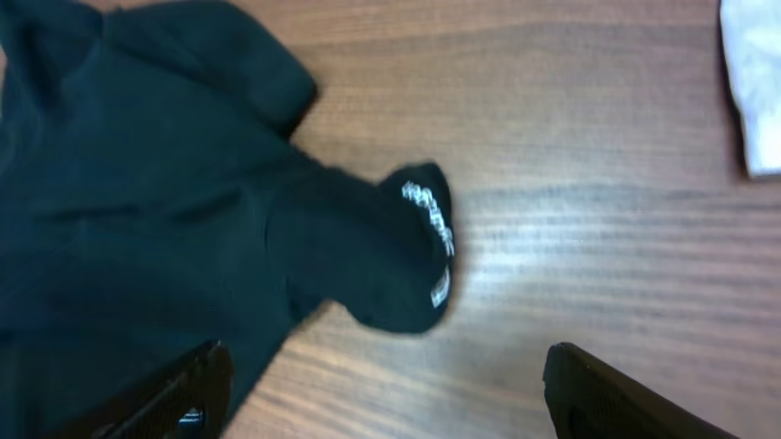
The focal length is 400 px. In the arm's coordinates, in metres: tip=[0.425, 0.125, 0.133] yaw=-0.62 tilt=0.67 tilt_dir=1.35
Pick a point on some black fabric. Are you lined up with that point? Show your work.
Black fabric: pixel (186, 233)
Spot straight below the gripper: (459, 322)
Offset right in the image: about -0.194 m
Offset up in the image: about 0.057 m
Image right, in the arm's axes = (cos(yaw), sin(yaw)) = (cos(-0.62), sin(-0.62)) = (0.814, -0.581)
Image up, in the arm's axes = (-sin(yaw), cos(yaw)) = (0.581, 0.814)
Move = offset right * image right + offset up * image up = -0.194 * (0.814, -0.581) + 0.057 * (0.581, 0.814) = (-0.125, 0.159) m
New position = tip + move = (0.425, 0.125) + (-0.125, 0.159) = (0.300, 0.284) m
Distance to move = sqrt((-0.125)^2 + 0.159^2) = 0.202 m
Lined up (within 0.02 m)? 0.202 >= 0.02, so no
